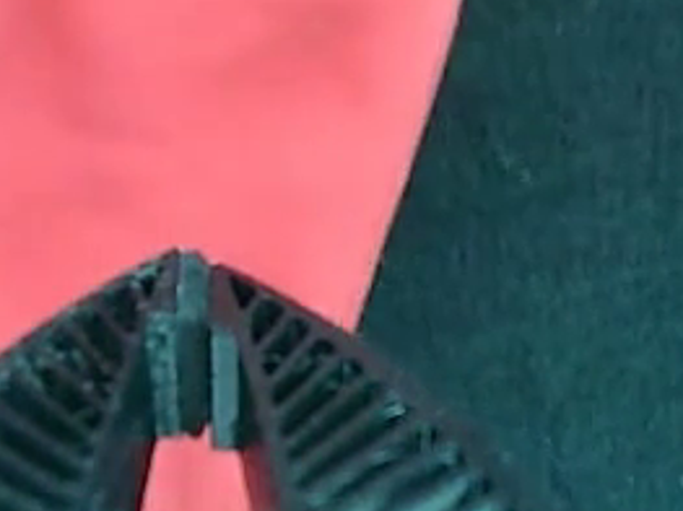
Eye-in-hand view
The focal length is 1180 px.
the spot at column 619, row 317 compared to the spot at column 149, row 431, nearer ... the spot at column 149, row 431
